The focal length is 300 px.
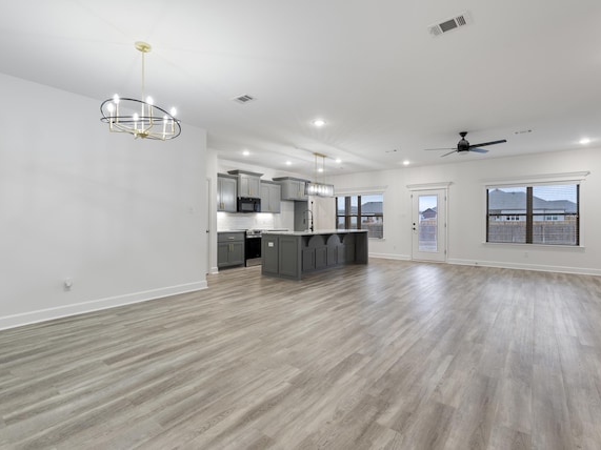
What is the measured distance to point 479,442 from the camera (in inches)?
65.9

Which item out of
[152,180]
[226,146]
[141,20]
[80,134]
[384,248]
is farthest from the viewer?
[384,248]

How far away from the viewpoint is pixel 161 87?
374cm

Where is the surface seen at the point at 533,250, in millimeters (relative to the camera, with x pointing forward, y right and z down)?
(7426, 5737, 635)

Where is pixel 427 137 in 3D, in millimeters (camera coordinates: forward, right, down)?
(5938, 2510, -1735)

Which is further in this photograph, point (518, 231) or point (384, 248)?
point (384, 248)

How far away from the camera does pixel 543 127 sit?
528cm

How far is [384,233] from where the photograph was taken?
9762 millimetres

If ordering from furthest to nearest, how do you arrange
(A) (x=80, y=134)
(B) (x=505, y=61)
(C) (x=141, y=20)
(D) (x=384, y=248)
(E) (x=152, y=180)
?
(D) (x=384, y=248) → (E) (x=152, y=180) → (A) (x=80, y=134) → (B) (x=505, y=61) → (C) (x=141, y=20)

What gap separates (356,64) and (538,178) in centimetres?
669

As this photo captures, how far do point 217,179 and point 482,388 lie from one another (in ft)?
21.7

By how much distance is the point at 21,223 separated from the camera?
3547 mm

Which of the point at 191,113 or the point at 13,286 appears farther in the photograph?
the point at 191,113

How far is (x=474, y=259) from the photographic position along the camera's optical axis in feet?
26.8

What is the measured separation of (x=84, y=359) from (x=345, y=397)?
2308mm

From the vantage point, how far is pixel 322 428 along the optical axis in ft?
5.86

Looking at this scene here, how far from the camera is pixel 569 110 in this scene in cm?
451

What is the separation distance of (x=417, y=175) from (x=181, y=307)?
763cm

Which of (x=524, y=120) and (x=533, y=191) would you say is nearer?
(x=524, y=120)

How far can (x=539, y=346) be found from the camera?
2.95 m

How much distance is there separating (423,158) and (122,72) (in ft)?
22.7

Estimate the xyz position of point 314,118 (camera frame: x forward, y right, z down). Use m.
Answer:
(4.84, 0.22, -1.72)

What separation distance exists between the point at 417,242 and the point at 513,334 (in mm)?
6041
